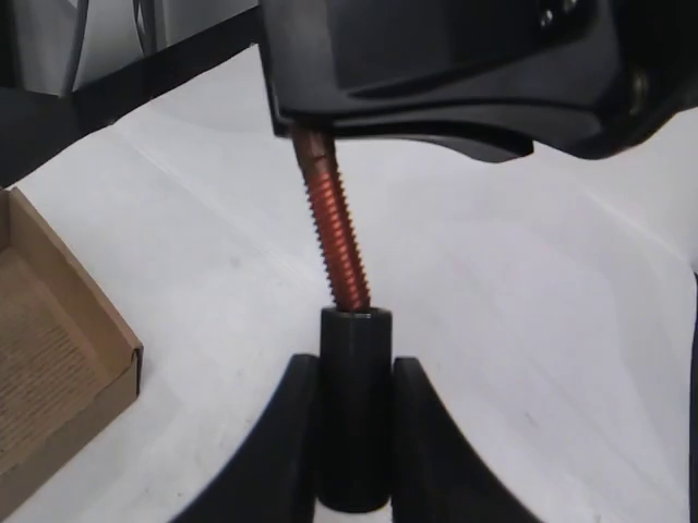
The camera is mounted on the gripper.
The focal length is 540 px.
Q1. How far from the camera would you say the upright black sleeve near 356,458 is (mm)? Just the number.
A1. 106

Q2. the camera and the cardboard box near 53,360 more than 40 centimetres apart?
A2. no

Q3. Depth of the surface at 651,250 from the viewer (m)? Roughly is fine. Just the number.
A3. 0.47

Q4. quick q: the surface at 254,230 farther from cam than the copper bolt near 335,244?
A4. yes

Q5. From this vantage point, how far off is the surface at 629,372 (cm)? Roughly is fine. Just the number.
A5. 38

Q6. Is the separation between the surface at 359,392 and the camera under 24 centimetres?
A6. yes

